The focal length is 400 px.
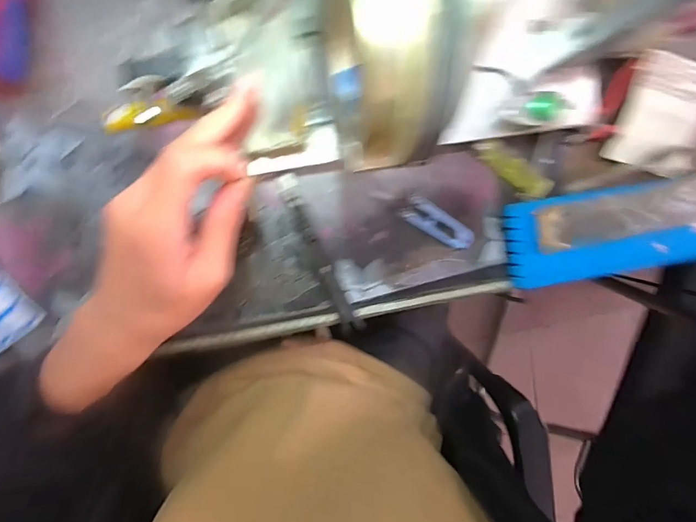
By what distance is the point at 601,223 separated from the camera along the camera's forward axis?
394mm

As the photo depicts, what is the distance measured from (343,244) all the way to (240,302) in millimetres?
110

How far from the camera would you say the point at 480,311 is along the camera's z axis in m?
1.093

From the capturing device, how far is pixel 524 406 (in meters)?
0.487

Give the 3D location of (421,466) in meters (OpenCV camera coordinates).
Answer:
(0.066, 0.189, 0.377)

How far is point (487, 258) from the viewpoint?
40.1 centimetres

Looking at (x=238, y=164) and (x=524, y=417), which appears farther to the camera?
(x=524, y=417)

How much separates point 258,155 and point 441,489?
1.057ft

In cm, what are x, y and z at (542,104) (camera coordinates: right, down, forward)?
(16.0, -13.0, 34.3)

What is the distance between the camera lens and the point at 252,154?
1.046 feet

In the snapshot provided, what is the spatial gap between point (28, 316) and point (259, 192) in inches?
8.92

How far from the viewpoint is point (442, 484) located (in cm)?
35.8

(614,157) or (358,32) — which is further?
(614,157)

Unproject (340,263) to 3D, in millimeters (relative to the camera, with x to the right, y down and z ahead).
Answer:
(-8, 2, 378)

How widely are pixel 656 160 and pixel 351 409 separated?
40.0cm

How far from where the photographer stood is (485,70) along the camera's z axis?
37.4 centimetres

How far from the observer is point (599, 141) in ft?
1.330

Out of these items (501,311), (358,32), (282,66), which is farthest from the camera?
(501,311)

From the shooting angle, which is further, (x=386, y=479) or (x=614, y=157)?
(x=614, y=157)

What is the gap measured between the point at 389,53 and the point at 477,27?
0.037 meters

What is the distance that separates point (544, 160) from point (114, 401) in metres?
0.428

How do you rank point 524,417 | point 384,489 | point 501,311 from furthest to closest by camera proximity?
point 501,311 > point 524,417 > point 384,489

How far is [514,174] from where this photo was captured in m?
0.386
